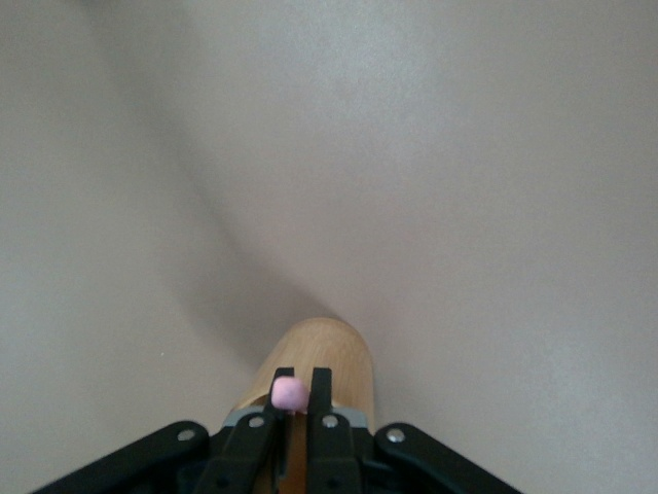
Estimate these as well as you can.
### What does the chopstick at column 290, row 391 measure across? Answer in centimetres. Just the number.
1.3

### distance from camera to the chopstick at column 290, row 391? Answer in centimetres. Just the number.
13.8

